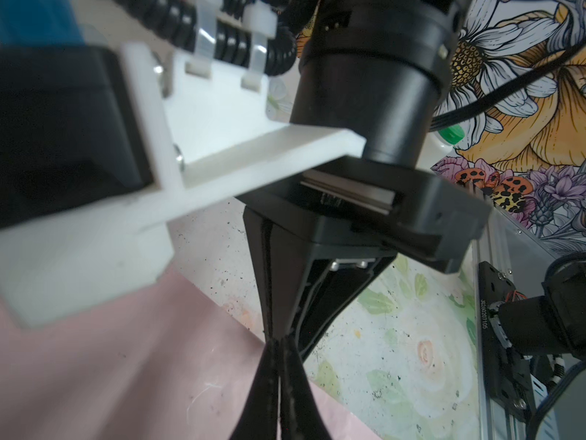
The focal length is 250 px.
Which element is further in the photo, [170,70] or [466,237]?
[466,237]

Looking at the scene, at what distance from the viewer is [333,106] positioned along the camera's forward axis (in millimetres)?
86

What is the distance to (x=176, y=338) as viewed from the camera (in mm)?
127

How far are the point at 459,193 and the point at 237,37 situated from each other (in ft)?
0.235

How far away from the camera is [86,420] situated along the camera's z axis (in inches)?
3.95

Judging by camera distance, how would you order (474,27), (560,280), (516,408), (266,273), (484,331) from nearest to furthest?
(266,273) < (560,280) < (516,408) < (484,331) < (474,27)

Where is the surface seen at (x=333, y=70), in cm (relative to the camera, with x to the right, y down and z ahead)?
(1.4, -4.9, 8.5)

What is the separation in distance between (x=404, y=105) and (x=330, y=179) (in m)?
0.034

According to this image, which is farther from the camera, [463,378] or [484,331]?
[484,331]

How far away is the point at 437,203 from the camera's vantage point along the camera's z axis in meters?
0.062

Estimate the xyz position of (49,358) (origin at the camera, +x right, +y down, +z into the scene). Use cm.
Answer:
(-10.4, 5.6, 10.2)

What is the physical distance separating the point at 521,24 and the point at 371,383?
0.539 m

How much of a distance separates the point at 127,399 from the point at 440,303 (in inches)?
14.39

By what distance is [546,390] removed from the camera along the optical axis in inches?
14.48

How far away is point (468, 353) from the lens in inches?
13.00

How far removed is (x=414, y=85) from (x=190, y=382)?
0.154 metres

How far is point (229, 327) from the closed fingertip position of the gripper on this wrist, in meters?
0.057

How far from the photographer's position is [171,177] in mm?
50

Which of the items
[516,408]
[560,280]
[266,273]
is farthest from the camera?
[516,408]

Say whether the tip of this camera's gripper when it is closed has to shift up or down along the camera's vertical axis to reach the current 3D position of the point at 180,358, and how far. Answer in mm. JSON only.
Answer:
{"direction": "down", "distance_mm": 18}

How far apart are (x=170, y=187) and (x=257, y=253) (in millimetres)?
62

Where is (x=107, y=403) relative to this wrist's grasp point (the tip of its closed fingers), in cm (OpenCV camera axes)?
(-7.5, 2.6, 1.0)

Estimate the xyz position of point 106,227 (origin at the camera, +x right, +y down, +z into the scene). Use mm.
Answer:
(-37, 1, 47)

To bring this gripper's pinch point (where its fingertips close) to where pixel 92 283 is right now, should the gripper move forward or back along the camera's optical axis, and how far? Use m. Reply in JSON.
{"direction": "back", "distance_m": 0.046}

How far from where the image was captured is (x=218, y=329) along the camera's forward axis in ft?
0.455

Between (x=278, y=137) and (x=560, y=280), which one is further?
(x=560, y=280)

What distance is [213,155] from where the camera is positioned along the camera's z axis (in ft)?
0.228
